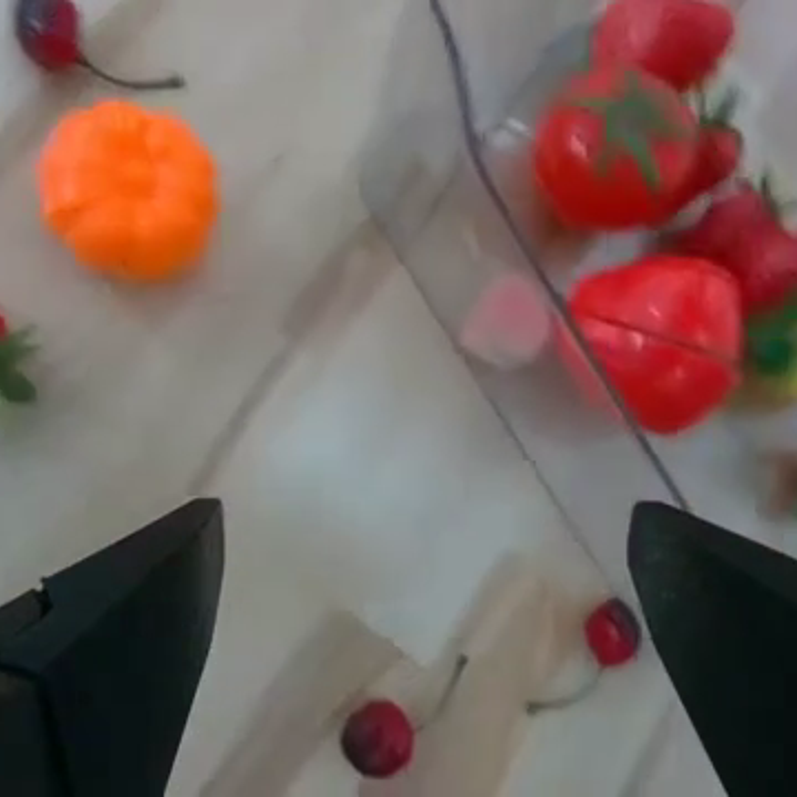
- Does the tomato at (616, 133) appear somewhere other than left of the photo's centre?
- Yes.
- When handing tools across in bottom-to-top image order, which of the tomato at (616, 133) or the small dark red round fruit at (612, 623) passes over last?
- The tomato.
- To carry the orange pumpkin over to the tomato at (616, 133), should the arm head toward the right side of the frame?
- Yes.
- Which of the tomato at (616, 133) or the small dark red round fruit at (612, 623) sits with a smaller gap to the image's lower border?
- The small dark red round fruit.
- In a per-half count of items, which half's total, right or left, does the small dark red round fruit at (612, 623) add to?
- Right.
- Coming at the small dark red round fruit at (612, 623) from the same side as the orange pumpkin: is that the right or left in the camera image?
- Left.
